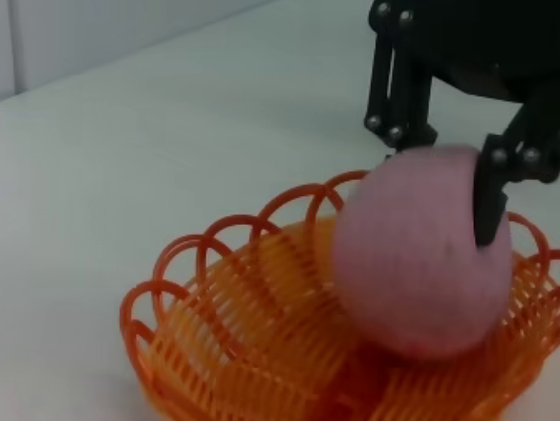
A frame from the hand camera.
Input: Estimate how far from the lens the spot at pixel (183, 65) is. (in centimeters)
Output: 65.9cm
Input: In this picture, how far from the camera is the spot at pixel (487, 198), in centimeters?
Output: 28.8cm
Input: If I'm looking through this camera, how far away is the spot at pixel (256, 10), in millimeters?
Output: 789mm
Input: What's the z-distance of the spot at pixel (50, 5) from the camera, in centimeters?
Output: 59.2cm
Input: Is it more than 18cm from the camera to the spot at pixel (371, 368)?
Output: yes
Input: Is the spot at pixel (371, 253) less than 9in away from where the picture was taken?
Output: no
